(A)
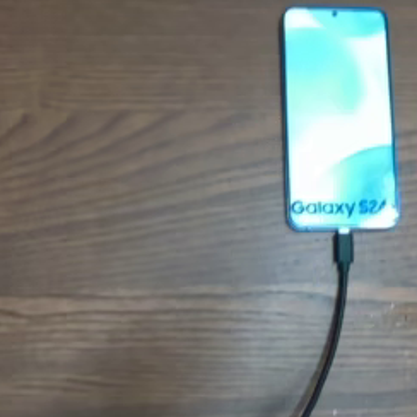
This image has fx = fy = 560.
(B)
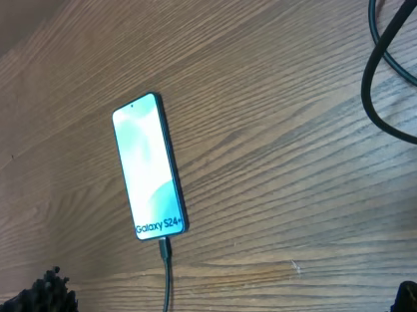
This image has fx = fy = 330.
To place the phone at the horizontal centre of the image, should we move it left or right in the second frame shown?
right
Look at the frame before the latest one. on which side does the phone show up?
right
